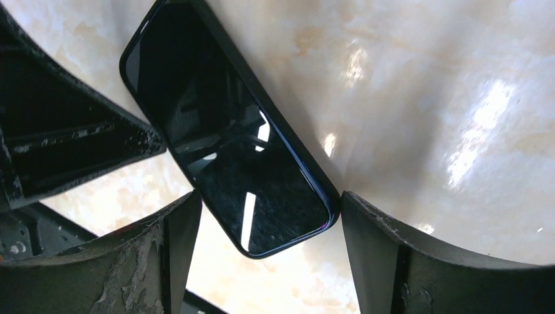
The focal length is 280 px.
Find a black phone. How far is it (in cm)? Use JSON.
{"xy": [245, 161], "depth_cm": 16.1}
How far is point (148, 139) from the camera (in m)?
0.165
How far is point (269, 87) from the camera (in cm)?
15.2
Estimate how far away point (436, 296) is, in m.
0.062
